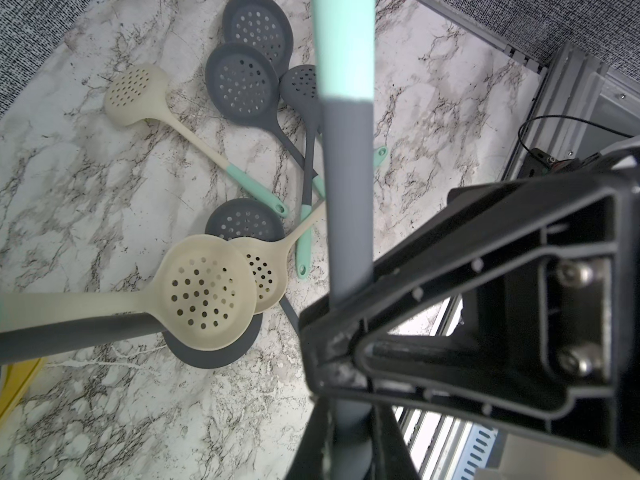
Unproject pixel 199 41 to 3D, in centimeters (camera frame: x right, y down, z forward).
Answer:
(-18.8, -29.3, 45.0)

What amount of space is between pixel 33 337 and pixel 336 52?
7.98 inches

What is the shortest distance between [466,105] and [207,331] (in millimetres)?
491

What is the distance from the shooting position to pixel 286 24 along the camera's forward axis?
0.42 metres

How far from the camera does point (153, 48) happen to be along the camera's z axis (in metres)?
0.45

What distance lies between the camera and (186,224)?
413 millimetres

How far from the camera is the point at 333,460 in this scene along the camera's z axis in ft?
0.25

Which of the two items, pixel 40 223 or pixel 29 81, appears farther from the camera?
pixel 29 81

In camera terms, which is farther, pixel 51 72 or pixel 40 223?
pixel 51 72

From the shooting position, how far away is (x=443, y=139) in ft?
1.40

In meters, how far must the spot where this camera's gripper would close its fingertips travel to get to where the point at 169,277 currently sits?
0.22

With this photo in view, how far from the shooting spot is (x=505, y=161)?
0.42m

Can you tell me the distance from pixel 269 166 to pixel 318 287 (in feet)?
0.62

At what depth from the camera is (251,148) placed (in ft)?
1.40

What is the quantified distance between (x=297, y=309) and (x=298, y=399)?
0.12m

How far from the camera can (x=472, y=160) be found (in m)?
0.42

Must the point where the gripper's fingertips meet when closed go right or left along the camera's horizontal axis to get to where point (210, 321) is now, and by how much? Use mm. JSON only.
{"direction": "left", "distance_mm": 113}

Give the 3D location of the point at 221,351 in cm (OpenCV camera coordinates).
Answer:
(-13.4, 14.6, 38.5)

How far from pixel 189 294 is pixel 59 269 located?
274 mm

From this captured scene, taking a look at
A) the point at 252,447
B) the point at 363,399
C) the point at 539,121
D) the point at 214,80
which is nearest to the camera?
the point at 363,399

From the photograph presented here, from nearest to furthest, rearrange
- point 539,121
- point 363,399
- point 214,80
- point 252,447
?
point 363,399 < point 252,447 < point 214,80 < point 539,121

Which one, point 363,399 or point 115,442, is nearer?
point 363,399

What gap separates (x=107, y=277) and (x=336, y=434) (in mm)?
441

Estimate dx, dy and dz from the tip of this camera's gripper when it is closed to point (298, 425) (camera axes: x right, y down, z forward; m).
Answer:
(-0.038, 0.192, 0.284)

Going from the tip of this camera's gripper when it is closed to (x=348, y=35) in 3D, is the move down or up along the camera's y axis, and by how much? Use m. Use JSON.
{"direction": "up", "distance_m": 0.089}

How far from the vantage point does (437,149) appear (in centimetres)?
42.6

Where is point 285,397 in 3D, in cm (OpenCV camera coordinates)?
(-4.7, 20.8, 38.2)
